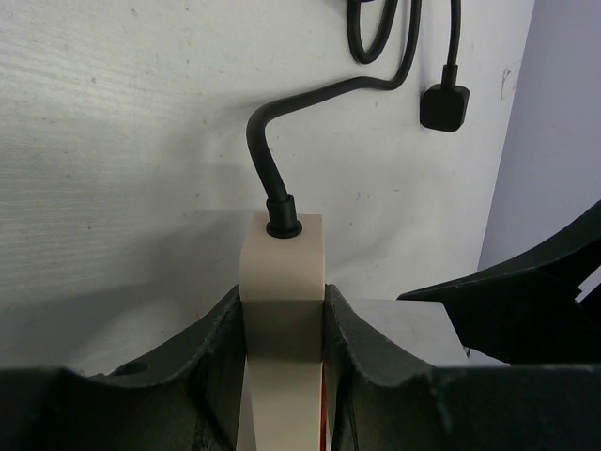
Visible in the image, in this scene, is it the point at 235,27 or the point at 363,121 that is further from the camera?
the point at 363,121

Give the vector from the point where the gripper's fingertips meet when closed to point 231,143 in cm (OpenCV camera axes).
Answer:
(-2.6, -6.3, 1.6)

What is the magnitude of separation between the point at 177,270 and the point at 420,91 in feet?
0.83

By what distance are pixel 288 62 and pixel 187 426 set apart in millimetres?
165

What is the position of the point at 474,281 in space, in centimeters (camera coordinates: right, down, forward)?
(8.5, 2.7, 18.4)

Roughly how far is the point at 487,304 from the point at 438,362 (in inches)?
2.60

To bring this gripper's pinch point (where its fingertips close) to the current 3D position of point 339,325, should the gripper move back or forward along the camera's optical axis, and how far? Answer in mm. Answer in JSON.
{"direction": "back", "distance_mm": 48}

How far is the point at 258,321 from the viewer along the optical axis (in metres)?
0.12

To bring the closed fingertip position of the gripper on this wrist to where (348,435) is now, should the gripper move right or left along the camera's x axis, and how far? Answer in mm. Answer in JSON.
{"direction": "right", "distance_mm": 17}

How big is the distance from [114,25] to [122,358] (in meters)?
0.12

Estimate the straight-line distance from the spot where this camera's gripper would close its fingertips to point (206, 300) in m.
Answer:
0.05

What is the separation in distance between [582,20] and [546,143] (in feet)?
0.64

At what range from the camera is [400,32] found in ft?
0.85

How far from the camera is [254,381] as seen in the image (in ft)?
0.44

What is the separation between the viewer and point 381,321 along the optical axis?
161 mm

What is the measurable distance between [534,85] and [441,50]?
0.42 meters

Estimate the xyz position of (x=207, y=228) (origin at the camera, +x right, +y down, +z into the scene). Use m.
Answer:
(-0.044, 0.000, 0.163)

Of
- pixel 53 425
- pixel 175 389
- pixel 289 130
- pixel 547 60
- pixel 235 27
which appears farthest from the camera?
pixel 547 60

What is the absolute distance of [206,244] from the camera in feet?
0.54

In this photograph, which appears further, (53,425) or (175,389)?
(175,389)

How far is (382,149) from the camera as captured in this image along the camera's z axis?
276mm

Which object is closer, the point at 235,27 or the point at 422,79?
the point at 235,27

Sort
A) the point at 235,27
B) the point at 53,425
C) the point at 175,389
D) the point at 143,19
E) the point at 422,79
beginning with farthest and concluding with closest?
the point at 422,79 > the point at 235,27 > the point at 143,19 > the point at 175,389 > the point at 53,425

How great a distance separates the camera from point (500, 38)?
0.46 m

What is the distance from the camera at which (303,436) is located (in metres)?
0.15

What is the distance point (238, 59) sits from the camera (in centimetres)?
15.8

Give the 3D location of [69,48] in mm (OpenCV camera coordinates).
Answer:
(-71, -54, 109)
